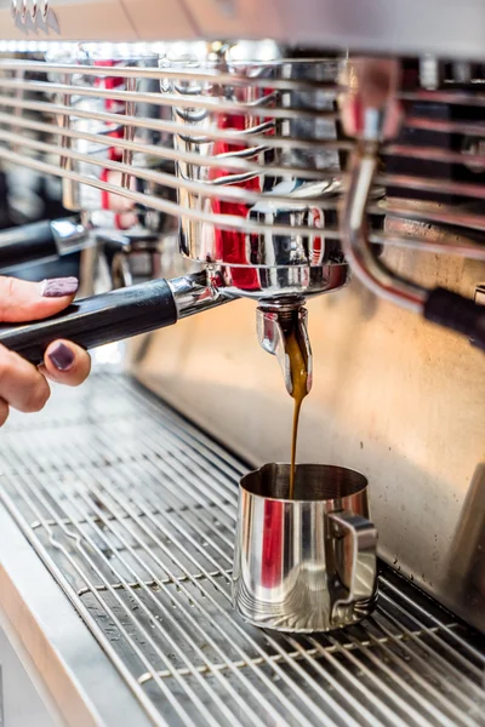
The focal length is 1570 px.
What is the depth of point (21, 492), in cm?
94.8
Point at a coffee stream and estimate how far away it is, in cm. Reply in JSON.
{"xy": [297, 389], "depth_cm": 76.1}
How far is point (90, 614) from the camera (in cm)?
77.4
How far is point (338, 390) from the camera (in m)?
0.901
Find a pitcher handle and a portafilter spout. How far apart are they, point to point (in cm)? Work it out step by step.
Pitcher handle: at (358, 557), depth ~ 72.1 cm
Portafilter spout: at (285, 335), depth ~ 74.9 cm
Difference across the image ~ 10.8 cm
Depth difference = 74.9 - 72.1 = 2.8 cm
Distance = sqrt(difference across the image**2 + depth difference**2) = sqrt(10.8**2 + 2.8**2) = 11.2 cm
